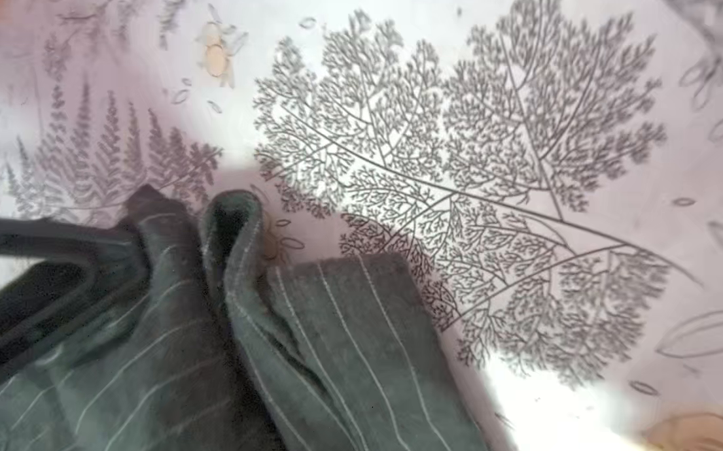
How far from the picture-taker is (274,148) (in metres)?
0.15

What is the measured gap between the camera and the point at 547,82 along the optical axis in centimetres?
10.1

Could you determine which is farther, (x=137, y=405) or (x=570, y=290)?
(x=137, y=405)

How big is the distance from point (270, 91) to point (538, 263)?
0.10 m

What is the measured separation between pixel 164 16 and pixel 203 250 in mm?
84

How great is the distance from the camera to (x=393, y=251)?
5.18 inches

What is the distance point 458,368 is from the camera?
122 millimetres

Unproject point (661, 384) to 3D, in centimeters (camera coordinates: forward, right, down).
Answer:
(9.0, 7.0, 3.5)

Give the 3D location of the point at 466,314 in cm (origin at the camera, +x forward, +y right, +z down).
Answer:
(11.9, 3.0, 2.4)

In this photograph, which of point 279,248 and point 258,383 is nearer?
point 258,383

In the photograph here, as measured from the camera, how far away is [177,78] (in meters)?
0.18

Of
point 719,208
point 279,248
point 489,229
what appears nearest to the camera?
point 719,208

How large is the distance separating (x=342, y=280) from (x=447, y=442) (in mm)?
51

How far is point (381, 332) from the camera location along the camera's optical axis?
0.400ft

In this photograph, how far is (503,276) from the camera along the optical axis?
0.366 ft

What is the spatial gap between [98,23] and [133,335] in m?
0.12

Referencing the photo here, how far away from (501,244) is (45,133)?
22.3 cm

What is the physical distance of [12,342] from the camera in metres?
0.14

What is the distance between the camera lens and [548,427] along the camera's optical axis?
0.11 meters

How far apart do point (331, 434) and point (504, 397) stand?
5.1 cm

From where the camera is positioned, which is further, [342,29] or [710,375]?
[342,29]

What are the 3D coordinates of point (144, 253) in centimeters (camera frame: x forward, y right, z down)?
(15.4, -6.6, 0.9)

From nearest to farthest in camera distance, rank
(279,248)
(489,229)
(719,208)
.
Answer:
(719,208) → (489,229) → (279,248)
